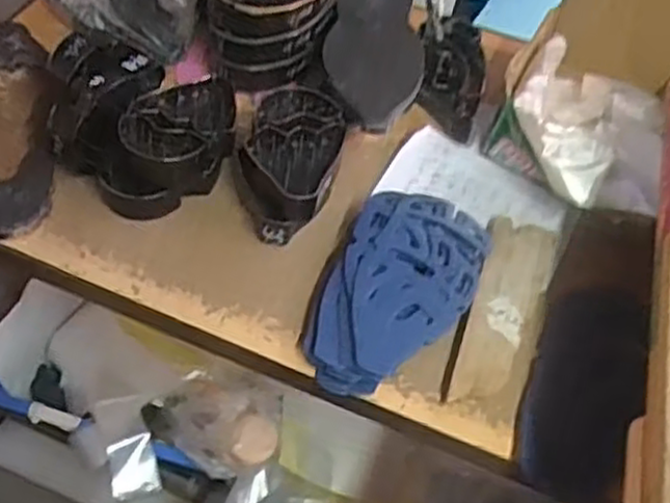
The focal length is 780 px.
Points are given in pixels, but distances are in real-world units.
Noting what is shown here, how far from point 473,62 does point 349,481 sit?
0.57 meters

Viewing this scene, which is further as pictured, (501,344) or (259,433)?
(259,433)

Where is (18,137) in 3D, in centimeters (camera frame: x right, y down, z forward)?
(-34.5, -12.4, 84.0)

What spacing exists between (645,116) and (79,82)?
628 mm

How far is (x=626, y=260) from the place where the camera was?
2.680ft

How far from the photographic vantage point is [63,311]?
1.17 meters

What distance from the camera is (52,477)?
132.8 cm

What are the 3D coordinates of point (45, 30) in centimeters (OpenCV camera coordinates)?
(-35.5, -27.0, 94.5)

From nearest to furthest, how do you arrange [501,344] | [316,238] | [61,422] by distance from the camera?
[501,344] → [316,238] → [61,422]

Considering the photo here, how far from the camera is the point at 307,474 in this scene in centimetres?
104.0

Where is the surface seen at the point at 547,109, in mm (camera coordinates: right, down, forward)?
(253, -169, 941)

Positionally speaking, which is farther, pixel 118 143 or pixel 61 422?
pixel 61 422

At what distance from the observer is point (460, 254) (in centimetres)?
77.4

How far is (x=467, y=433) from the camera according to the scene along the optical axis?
68.6cm

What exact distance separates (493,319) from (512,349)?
0.03 metres

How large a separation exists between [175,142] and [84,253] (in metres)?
0.14

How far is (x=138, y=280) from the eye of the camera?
2.451ft

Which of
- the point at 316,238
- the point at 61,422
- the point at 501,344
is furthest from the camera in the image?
the point at 61,422

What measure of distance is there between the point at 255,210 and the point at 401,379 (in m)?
0.23

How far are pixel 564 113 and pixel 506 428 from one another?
1.325ft

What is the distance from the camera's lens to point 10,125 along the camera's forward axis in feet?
2.74

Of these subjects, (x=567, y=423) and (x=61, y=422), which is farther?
(x=61, y=422)

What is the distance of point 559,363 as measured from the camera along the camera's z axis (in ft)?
2.69
